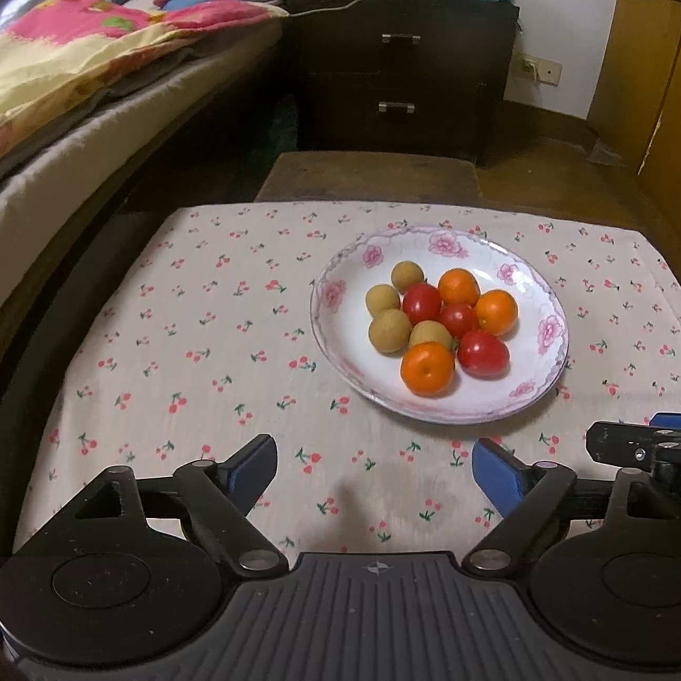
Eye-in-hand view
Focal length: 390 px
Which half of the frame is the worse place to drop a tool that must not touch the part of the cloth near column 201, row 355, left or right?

left

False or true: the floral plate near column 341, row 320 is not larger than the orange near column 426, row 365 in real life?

false

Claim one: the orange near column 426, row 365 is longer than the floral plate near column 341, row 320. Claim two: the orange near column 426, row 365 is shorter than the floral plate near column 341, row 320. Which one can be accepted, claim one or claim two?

claim two

